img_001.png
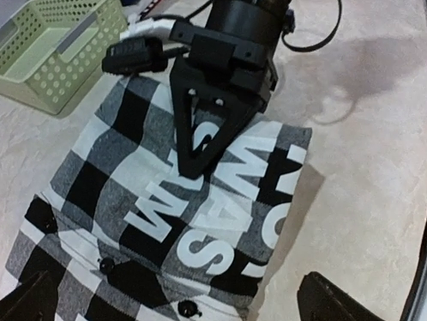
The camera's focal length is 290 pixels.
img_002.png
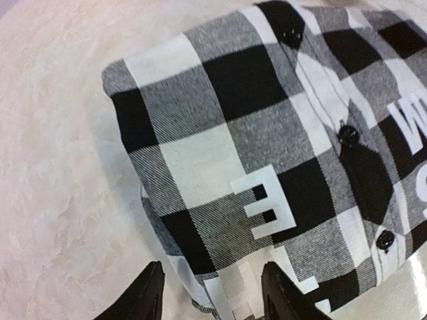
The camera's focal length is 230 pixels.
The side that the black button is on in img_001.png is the left.
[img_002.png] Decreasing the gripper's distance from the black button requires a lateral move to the right.
